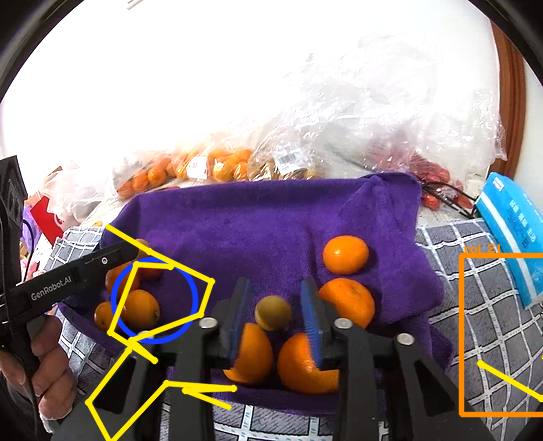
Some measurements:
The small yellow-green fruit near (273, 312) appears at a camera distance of 127 millimetres.
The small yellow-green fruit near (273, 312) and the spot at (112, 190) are 403 millimetres apart.
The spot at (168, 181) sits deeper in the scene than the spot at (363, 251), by 230 millimetres.
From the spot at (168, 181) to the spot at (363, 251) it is 387 millimetres.
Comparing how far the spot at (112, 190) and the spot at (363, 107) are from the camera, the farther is the spot at (112, 190).
